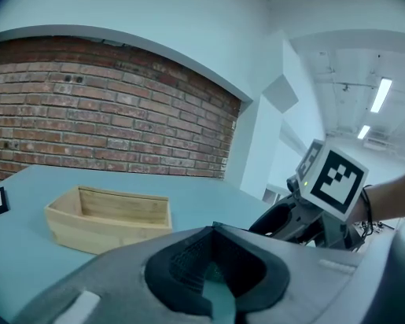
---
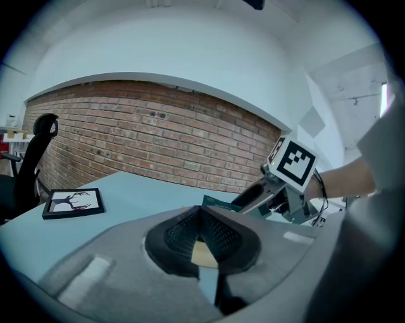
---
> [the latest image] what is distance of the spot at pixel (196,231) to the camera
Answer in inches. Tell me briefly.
3.8 in from the camera.
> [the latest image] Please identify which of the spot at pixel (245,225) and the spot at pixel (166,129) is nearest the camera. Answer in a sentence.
The spot at pixel (245,225) is in front.
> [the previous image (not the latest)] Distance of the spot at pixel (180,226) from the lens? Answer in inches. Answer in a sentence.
It's about 11.4 in away.
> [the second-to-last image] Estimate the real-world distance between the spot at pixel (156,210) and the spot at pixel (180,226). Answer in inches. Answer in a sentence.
My estimate is 3.1 in.
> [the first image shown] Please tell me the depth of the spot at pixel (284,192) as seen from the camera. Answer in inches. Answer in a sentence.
I'd say 41.7 in.
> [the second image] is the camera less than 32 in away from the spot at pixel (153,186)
Yes
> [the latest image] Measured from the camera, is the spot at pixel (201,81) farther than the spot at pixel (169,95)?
No
